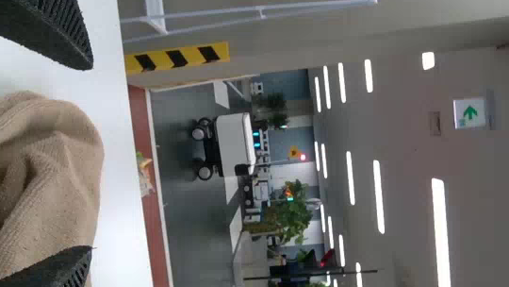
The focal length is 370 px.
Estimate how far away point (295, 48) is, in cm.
208.7
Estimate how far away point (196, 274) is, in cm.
406.5
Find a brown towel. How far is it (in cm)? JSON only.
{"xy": [18, 174], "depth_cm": 26.3}
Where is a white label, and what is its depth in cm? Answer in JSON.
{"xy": [470, 109], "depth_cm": 284.7}
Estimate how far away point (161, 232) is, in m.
3.075
